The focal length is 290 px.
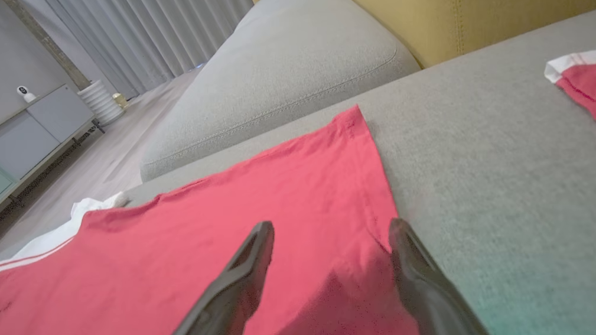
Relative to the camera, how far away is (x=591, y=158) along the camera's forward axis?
124 millimetres

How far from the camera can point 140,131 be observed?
2.360 meters

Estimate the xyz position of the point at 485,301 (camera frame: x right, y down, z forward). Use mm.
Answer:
(70, 50, 97)

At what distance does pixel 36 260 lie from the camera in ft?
1.040

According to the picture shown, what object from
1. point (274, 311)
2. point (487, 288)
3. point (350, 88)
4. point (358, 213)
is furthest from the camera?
point (350, 88)

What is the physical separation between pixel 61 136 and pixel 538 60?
3.096 meters

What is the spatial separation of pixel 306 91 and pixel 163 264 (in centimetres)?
36.8

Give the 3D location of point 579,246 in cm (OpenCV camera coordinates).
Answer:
(10.9, 3.0, 9.7)

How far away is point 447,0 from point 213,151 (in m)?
0.421

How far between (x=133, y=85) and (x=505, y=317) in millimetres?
4381

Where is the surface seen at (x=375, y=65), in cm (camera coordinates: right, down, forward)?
(12.5, -16.2, 47.9)

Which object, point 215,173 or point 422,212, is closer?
point 422,212

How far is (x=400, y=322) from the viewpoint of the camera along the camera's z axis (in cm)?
10.0

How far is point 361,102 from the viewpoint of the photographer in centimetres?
28.4

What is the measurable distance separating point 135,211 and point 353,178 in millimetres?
209

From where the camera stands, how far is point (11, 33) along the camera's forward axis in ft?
9.286

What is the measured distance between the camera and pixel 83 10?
11.169ft

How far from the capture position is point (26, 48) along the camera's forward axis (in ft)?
9.588

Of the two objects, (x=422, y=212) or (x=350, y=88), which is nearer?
(x=422, y=212)

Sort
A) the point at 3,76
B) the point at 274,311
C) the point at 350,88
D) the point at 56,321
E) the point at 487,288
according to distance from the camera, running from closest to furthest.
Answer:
the point at 487,288
the point at 274,311
the point at 56,321
the point at 350,88
the point at 3,76

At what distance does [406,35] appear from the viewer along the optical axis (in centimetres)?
53.5

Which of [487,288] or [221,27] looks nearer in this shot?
[487,288]

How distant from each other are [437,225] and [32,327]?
0.936 ft
